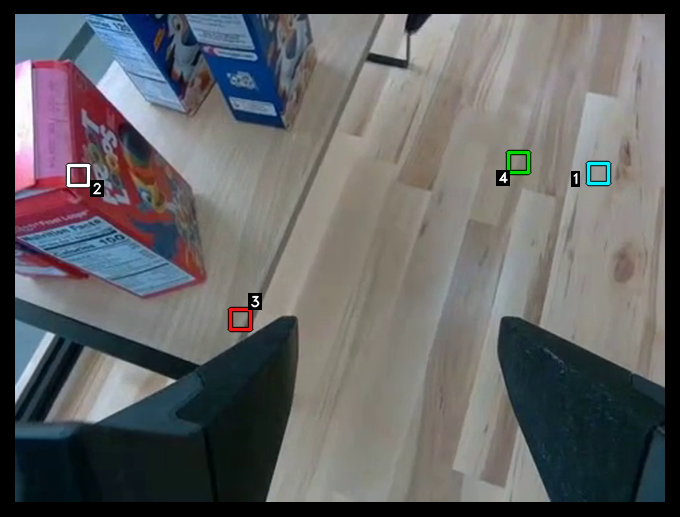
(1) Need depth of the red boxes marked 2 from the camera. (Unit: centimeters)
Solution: 18.1 cm.
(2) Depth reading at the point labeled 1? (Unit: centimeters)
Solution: 44.1 cm.
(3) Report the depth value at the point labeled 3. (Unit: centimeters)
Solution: 27.5 cm.
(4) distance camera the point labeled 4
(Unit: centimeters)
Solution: 45.7 cm.
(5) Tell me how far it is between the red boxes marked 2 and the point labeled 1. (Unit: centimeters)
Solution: 45.9 cm.
